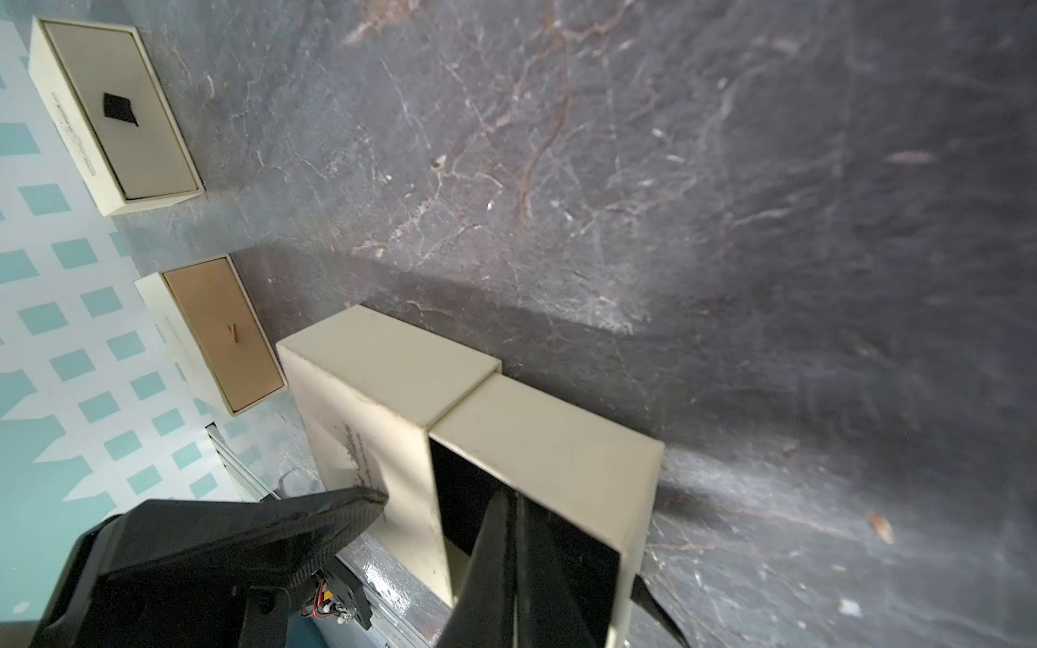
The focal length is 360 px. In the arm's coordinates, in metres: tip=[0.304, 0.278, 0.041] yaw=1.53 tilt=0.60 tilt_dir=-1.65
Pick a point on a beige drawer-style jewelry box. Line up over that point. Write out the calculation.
Beige drawer-style jewelry box: at (92, 71)
Going straight down, the gripper lands at: (567, 445)
Error right in the image ~ -0.250 m
Error up in the image ~ 0.110 m
Image right, in the arm's axes = (cos(yaw), sin(yaw)) = (cos(1.53), sin(1.53)) = (0.041, 0.999)
Image up, in the arm's axes = (-sin(yaw), cos(yaw)) = (-0.999, 0.041)
Move = error right * image right + error up * image up = -0.250 * (0.041, 0.999) + 0.110 * (-0.999, 0.041) = (-0.120, -0.245) m
Goal = tip + move = (0.304, 0.278) + (-0.120, -0.245) = (0.184, 0.033) m
Distance to move = sqrt((-0.120)**2 + (-0.245)**2) = 0.273 m
Lined up to begin with (within 0.02 m)? 0.273 >= 0.02, so no
